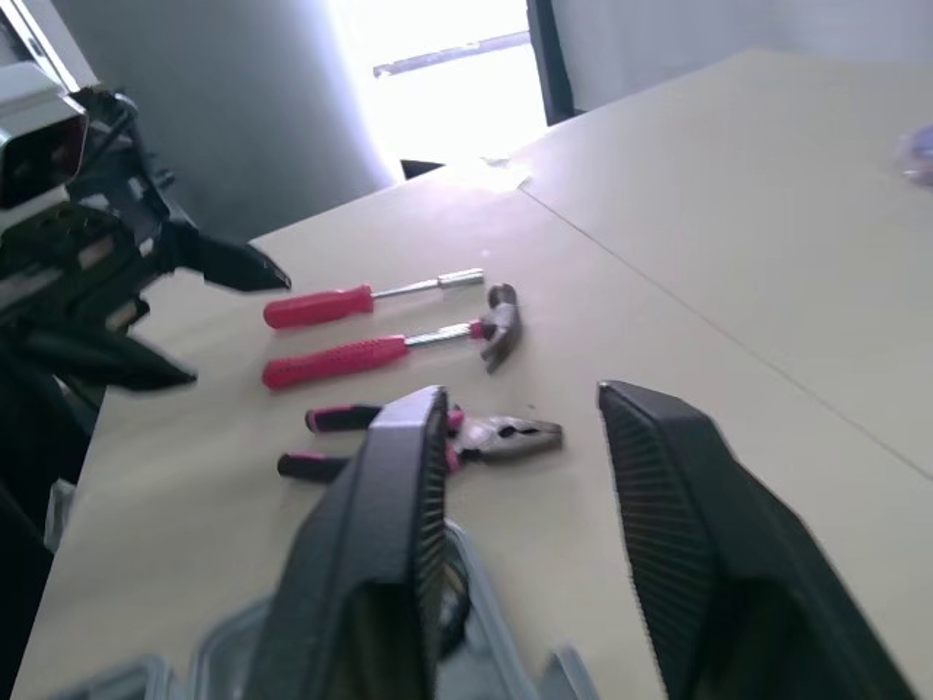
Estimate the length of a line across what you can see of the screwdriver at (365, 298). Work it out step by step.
Actual size ≈ 17.1 cm
Endpoints: (264, 318), (483, 276)
Size in the image = √((483 − 264)² + (318 − 276)²) = 223 px
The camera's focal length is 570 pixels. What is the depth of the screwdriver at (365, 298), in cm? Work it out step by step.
Distance from the camera = focal length × actual size / size in the image = 570 × 17.1 / 223 = 43.7 cm
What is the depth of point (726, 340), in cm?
31.9
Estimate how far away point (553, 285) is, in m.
0.411
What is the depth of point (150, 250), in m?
0.282
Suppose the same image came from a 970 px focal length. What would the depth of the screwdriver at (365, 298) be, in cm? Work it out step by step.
Distance from the camera = focal length × actual size / size in the image = 970 × 17.1 / 223 = 74.4 cm
